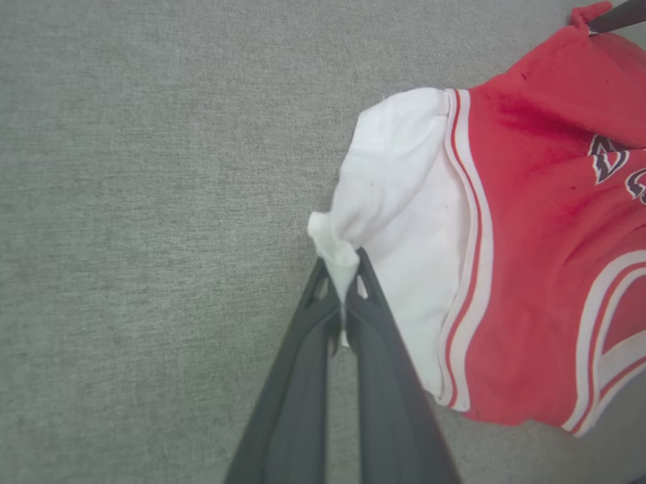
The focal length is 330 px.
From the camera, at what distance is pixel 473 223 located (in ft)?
0.530

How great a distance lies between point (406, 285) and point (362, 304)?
0.076m

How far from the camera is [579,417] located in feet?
0.489

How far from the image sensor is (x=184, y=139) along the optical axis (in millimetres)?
163

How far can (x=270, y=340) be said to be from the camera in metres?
0.143

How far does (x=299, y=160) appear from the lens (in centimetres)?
16.8

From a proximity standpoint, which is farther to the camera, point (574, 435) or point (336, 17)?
point (336, 17)

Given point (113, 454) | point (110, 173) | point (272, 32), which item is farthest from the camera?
point (272, 32)

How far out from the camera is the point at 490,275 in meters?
0.153

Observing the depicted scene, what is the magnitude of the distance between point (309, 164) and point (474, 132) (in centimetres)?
9.7

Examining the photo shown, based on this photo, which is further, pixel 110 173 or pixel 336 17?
pixel 336 17

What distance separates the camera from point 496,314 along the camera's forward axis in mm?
149

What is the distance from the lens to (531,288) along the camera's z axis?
154mm

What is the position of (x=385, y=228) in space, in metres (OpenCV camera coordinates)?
(0.030, -0.006, 0.152)

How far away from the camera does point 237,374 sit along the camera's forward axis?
0.138 m

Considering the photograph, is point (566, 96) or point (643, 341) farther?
point (566, 96)

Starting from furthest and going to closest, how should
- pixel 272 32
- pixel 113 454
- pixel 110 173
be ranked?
pixel 272 32
pixel 110 173
pixel 113 454

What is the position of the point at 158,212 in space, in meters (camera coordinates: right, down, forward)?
(-0.071, -0.013, 0.151)

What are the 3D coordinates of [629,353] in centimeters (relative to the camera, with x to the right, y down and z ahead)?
(16.9, 6.3, 16.1)

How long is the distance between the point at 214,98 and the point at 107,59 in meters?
0.058

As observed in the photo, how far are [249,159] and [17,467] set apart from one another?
0.479ft

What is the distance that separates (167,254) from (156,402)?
58 millimetres

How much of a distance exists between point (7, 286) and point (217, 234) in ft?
0.261
